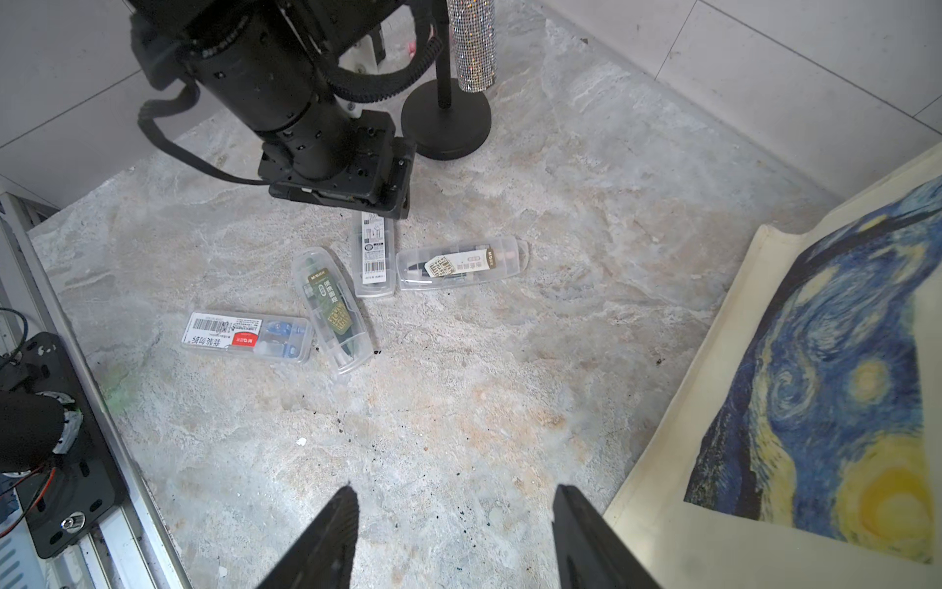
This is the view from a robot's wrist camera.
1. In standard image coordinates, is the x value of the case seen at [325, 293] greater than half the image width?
no
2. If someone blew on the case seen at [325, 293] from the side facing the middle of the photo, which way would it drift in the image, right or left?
left
